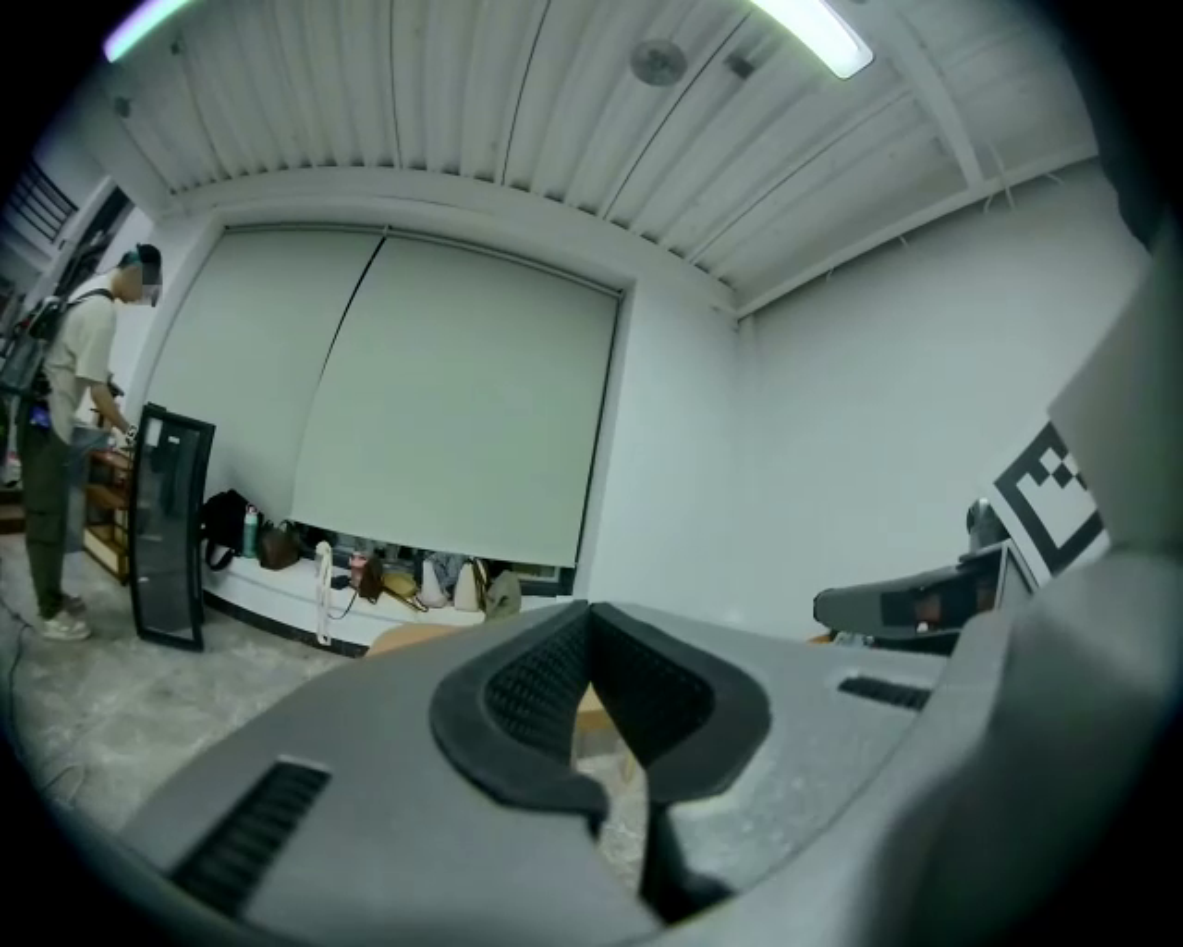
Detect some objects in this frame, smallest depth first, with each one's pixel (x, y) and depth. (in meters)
- brown bag: [370, 585], 1.090 m
- white bag: [431, 594], 1.196 m
- white bag: [466, 598], 1.267 m
- green roller blind: [455, 407], 1.500 m

